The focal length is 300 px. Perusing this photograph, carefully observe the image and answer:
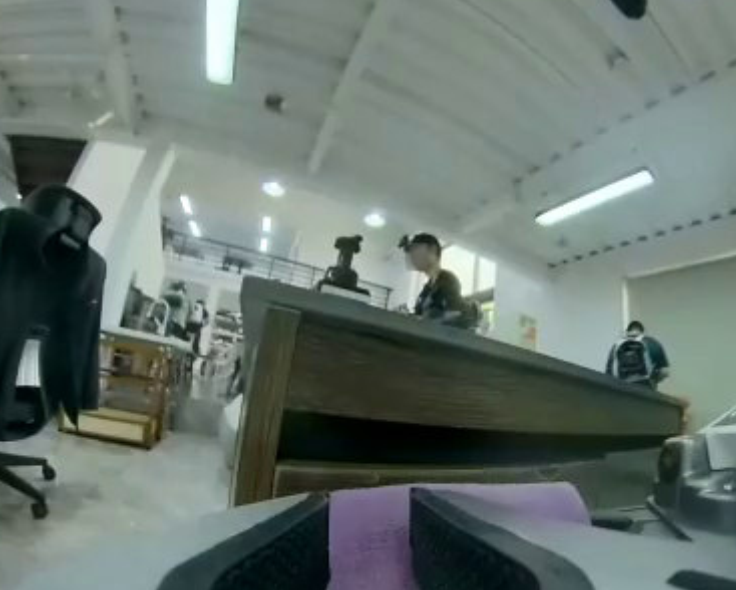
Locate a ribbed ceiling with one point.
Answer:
(115,13)

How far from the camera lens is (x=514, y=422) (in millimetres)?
210

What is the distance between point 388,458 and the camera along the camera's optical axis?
173mm

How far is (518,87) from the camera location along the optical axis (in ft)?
6.364

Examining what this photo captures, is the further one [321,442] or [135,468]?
[135,468]

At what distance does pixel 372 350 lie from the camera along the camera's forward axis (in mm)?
173

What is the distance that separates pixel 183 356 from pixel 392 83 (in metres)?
2.821

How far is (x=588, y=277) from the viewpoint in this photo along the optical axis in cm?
380.2

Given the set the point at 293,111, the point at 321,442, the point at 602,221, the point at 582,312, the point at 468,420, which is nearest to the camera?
the point at 321,442

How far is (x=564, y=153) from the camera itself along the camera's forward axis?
2.388 meters

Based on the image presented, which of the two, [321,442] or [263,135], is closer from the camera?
[321,442]

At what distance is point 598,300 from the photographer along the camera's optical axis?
11.807 ft

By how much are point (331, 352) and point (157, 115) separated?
145.37 inches

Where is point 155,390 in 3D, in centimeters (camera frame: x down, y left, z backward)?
(67.6, 162.1, -194.8)

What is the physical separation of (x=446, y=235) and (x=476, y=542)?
385.9 cm

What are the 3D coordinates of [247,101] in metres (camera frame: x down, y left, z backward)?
(-1.753, 1.048, -2.450)

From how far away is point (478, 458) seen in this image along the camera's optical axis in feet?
0.662

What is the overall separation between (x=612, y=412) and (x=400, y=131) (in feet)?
9.320
